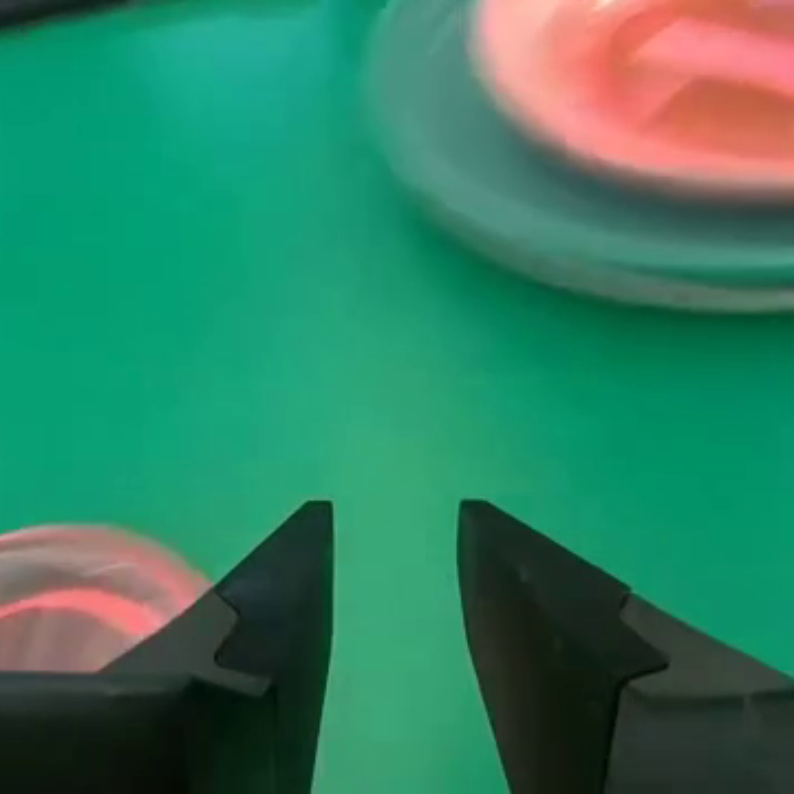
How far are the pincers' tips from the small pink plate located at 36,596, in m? 0.154m.
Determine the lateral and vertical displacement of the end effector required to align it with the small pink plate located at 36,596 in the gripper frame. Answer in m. Left: 0.100m, down: 0.076m.
